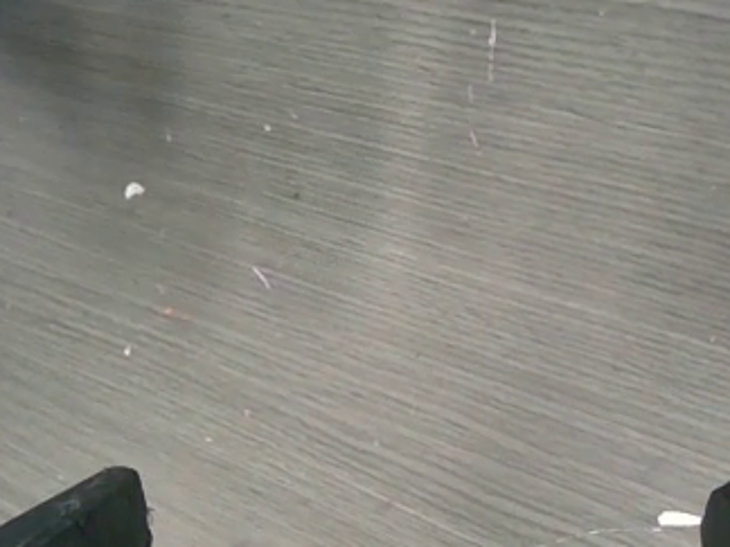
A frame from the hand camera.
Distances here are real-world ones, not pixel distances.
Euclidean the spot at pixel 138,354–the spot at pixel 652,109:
22 cm
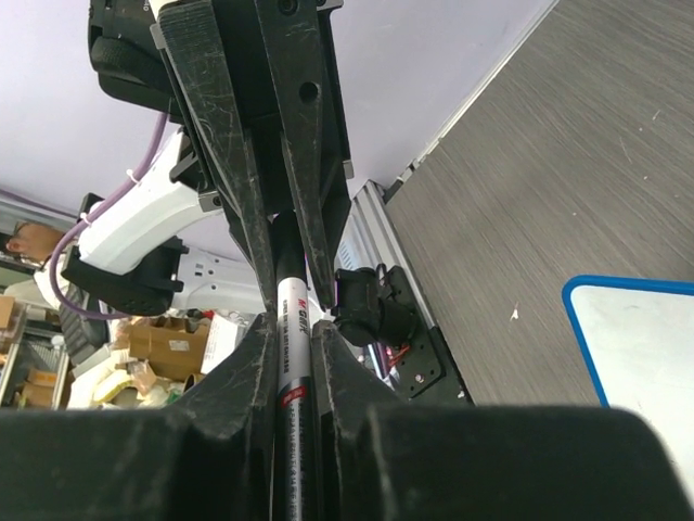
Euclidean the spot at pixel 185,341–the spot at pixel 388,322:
264 cm
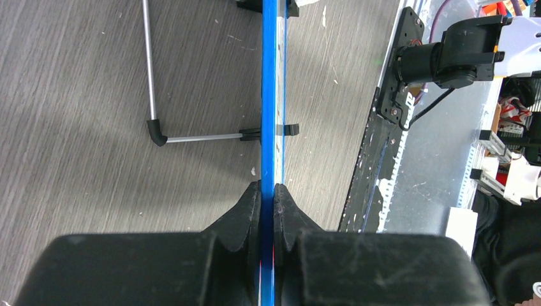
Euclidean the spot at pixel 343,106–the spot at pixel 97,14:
32 cm
